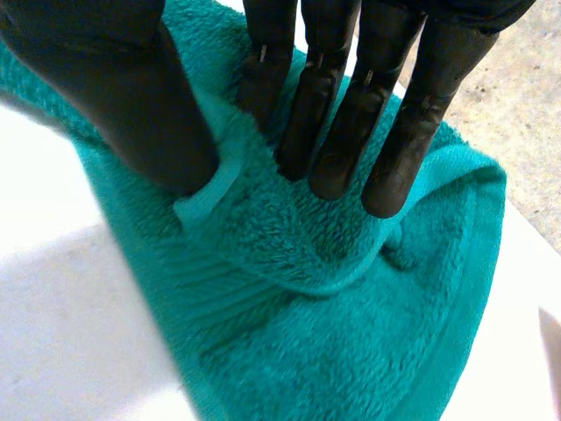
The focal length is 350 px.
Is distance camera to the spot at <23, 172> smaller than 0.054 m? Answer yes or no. No
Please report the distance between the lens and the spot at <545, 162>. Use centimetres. Close to 48.6 cm.
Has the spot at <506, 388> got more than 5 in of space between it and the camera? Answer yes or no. Yes
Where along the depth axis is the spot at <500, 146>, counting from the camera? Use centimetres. About 51.7 cm.
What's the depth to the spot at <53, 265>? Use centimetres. It's 9.9 cm away.
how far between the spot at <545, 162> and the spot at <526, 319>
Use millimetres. Close to 323 mm.
